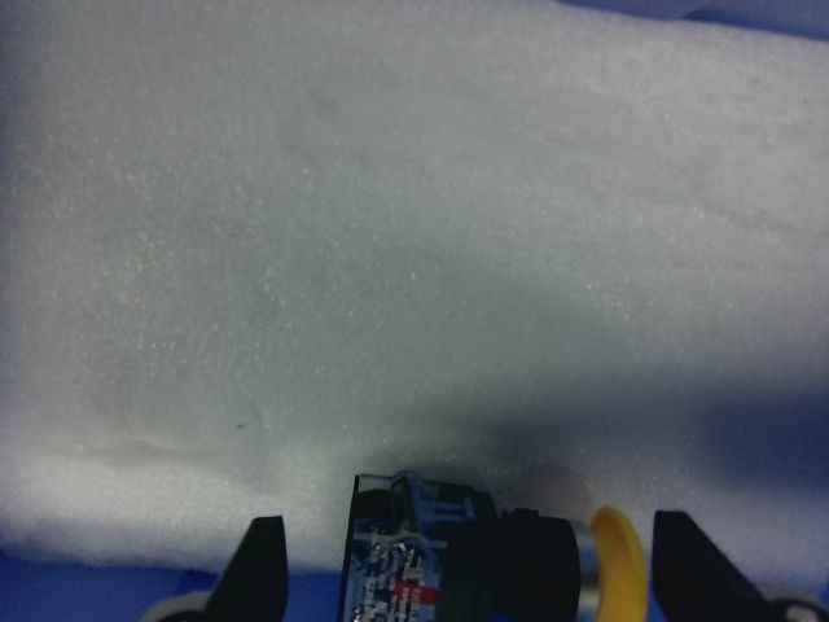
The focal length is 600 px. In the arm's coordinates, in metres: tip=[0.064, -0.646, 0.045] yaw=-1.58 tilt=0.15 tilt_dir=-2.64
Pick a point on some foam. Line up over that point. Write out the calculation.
Foam: at (501, 246)
Spot straight below the gripper: (464, 528)
Offset right in the image ≈ 0.013 m
Offset up in the image ≈ 0.073 m
Image right, in the arm's axes = (cos(yaw), sin(yaw)) = (cos(-1.58), sin(-1.58)) = (-0.009, -1.000)
Image up, in the arm's axes = (-sin(yaw), cos(yaw)) = (1.000, -0.009)
Move = offset right × image right + offset up × image up = 0.013 × (-0.009, -1.000) + 0.073 × (1.000, -0.009) = (0.073, -0.014) m
Target = tip + move = (0.064, -0.646) + (0.073, -0.014) = (0.137, -0.660) m
Distance to move = √(0.073² + (-0.014)²) = 0.074 m
Already lined up (within 0.02 m)? 0.074 ≥ 0.02, so no
